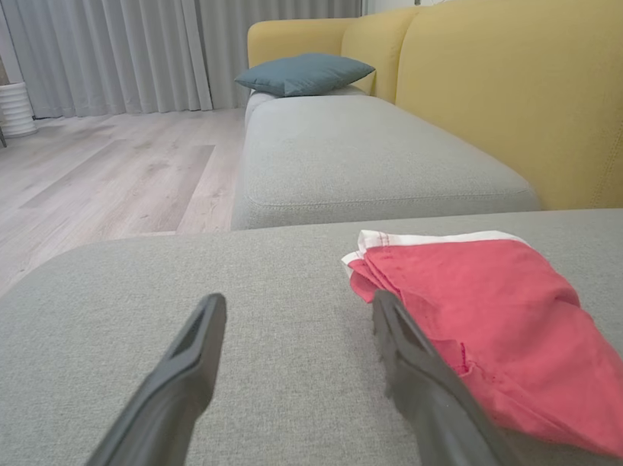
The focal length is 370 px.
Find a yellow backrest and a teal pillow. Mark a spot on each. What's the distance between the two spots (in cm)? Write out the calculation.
Yellow backrest: at (607, 81), depth ≈ 55.7 cm
Teal pillow: at (313, 73), depth ≈ 158.5 cm
Gap in the image plane ≈ 69.2 cm
Depth gap = 158.5 − 55.7 = 102.8 cm
Straight-line distance = √(gap in the image plane² + depth gap²) = √(69.2² + 102.8²) = 123.9 cm
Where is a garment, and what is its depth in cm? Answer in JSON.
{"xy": [489, 299], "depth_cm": 22.0}
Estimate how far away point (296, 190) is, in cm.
64.8
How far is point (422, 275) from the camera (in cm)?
23.9
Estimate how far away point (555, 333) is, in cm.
21.0
